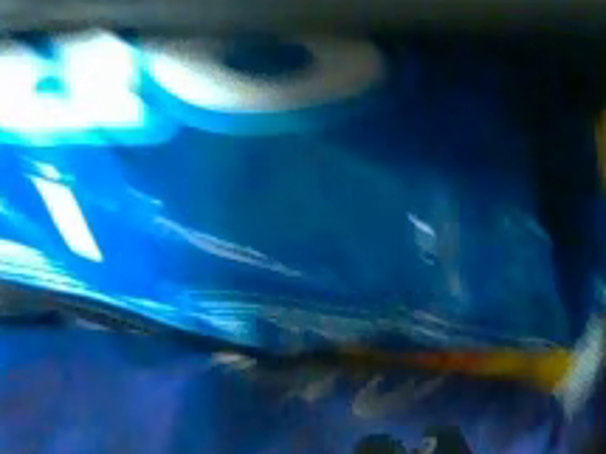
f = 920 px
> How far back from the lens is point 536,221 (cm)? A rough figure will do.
Approximately 11 centimetres
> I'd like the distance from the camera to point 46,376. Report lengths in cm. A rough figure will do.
Approximately 13 centimetres
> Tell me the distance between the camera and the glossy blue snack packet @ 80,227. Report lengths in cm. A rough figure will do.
Approximately 12 centimetres
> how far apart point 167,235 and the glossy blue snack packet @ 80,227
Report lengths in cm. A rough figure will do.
Approximately 1 centimetre
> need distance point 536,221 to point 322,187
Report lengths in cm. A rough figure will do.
Approximately 3 centimetres
